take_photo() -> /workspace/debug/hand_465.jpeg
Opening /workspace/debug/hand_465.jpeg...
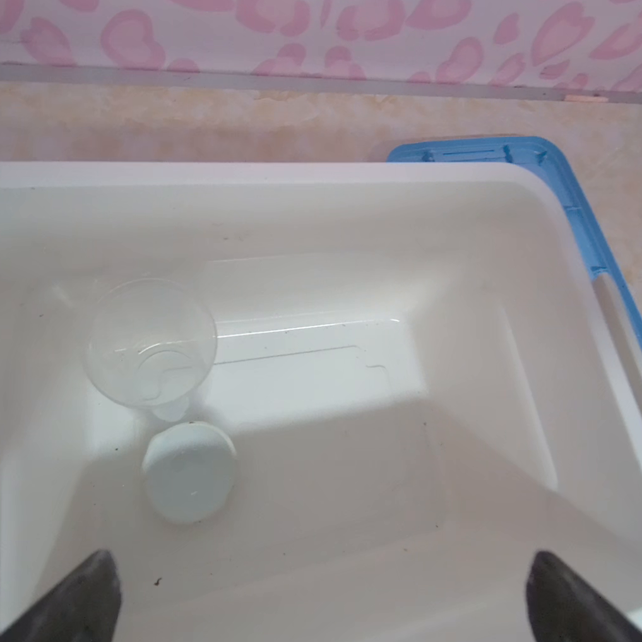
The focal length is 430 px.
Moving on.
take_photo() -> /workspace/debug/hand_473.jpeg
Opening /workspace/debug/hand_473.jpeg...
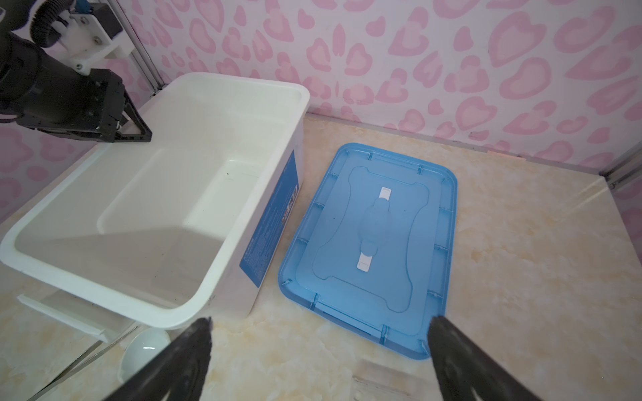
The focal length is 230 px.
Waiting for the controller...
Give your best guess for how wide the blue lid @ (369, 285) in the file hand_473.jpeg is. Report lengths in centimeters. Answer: 25.1 centimetres
